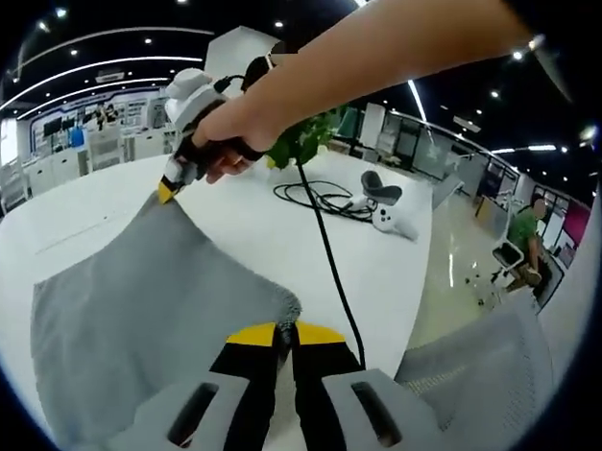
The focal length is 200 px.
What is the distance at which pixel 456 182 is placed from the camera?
0.835 meters

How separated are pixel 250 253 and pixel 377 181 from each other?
596mm

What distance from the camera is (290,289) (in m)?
0.281

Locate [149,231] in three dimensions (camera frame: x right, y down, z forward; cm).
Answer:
(-21.5, 0.7, 23.2)

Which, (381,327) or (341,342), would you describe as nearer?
(341,342)

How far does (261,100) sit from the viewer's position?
0.522 feet

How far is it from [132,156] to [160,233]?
8.976 ft

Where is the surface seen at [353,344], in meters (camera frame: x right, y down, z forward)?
(0.066, 0.145, 0.214)

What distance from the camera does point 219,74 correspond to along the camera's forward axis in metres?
2.547

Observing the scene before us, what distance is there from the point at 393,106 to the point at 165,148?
19.672 ft

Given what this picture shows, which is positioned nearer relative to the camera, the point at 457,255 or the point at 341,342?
the point at 341,342

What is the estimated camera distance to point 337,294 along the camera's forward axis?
0.287m

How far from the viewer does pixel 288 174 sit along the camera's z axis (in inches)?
31.09

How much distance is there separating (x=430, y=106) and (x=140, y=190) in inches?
262.34

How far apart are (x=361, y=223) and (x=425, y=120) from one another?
20.874ft

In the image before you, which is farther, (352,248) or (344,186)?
(344,186)

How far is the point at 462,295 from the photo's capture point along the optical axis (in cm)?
167.9

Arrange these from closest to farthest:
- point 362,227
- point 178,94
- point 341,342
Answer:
1. point 341,342
2. point 178,94
3. point 362,227

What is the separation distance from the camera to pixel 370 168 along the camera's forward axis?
4.470ft

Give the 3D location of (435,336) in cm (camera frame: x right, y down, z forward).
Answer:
(114.2, 91.5, 124.7)

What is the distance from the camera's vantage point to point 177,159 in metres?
0.211

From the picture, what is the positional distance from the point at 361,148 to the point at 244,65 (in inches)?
91.93

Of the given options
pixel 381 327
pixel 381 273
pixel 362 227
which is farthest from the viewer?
pixel 362 227
